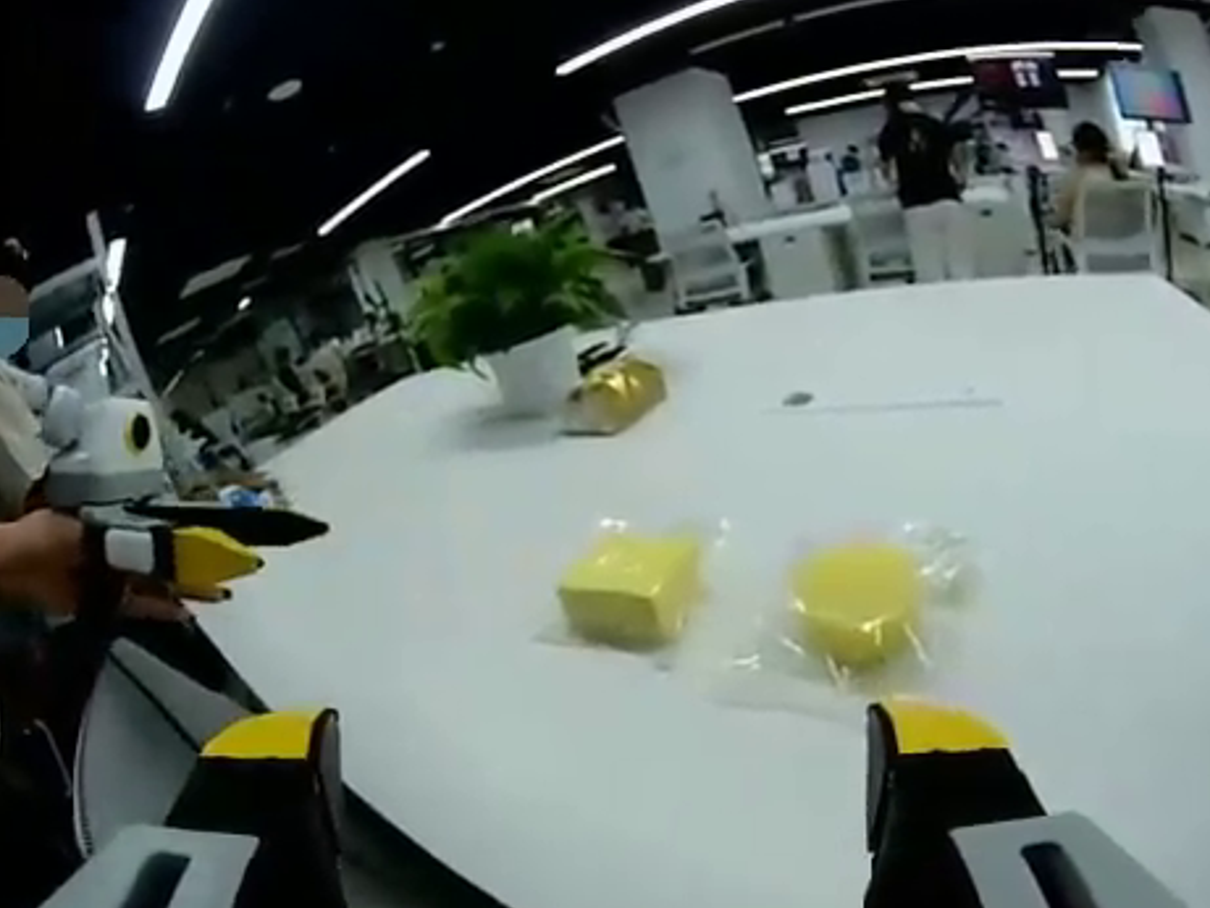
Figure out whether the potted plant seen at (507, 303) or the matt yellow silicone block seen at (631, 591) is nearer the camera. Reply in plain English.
The matt yellow silicone block, by the look of it.
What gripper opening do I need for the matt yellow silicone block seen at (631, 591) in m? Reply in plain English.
roughly 0.098 m
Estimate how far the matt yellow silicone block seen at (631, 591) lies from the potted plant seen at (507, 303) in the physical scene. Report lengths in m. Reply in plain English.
roughly 0.554 m
